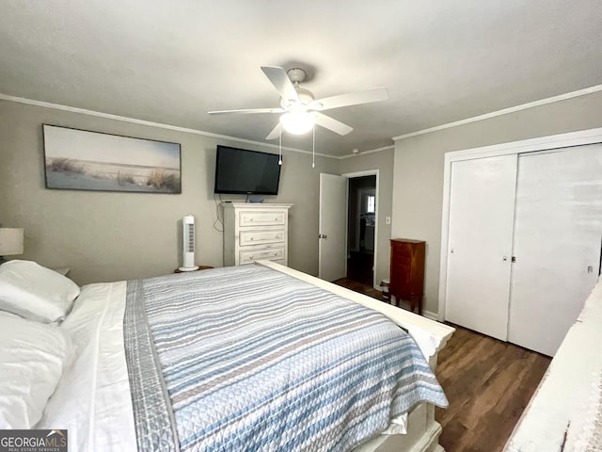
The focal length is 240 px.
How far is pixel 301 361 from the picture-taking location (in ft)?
3.09

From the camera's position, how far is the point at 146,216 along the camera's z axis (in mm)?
2891

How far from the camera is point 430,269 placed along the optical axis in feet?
9.96

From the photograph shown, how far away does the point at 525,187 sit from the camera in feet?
7.61

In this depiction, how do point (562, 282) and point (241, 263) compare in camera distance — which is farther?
point (241, 263)

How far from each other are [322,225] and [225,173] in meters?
1.77

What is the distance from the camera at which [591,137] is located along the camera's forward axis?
1.96 metres

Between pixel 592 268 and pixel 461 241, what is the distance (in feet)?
3.15

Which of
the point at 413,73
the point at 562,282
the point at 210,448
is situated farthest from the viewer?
the point at 562,282

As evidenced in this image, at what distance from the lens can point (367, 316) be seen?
132cm

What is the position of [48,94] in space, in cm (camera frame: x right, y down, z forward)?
(-222, -116, 215)

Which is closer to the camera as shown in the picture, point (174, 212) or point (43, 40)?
point (43, 40)

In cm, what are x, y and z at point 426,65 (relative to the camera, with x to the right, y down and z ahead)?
(85, -109, 166)

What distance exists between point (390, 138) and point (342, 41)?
218 centimetres

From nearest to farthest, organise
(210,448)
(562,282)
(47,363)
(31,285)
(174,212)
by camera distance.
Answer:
1. (210,448)
2. (47,363)
3. (31,285)
4. (562,282)
5. (174,212)

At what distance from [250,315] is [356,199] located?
578 centimetres

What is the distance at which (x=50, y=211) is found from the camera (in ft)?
7.89

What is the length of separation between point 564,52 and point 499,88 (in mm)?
471

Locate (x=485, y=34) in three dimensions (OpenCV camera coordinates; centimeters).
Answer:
(103, -106, 136)

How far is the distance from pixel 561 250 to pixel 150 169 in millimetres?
4198

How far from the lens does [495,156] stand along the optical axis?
247 centimetres

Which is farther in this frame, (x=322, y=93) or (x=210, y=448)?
(x=322, y=93)

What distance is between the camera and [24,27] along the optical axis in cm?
135
